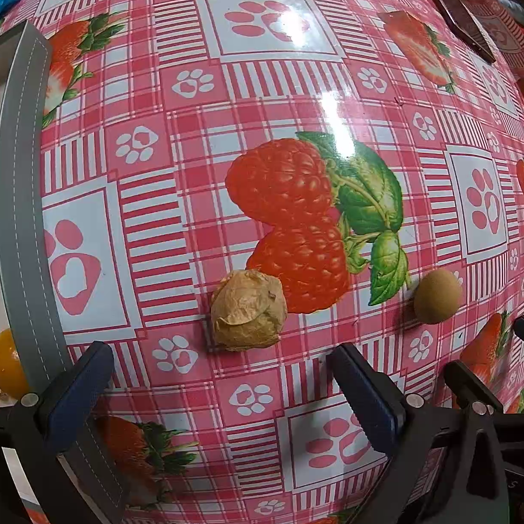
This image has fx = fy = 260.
Prompt: Swiping on a touchscreen showing this image from the wrinkled tan fruit at pixel [247, 303] straight over to the smooth brown round fruit at pixel [439, 291], would the swipe go right or left?
Response: right

Prompt: Using top-left origin pixel coordinates, which of the wrinkled tan fruit at pixel [247, 303] or the orange fruit at pixel [14, 384] has the maximum vertical coordinate?
Response: the orange fruit

Prompt: Which side of the frame, right or left, would you cut away to lose the orange fruit at pixel [14, 384] while keeping the smooth brown round fruit at pixel [439, 291]?
Response: left

Prompt: Listing the orange fruit at pixel [14, 384] and the wrinkled tan fruit at pixel [247, 303] by position from left to right, someone accidentally reversed the order. Which ended up last, the orange fruit at pixel [14, 384] or the wrinkled tan fruit at pixel [247, 303]?
Response: the orange fruit

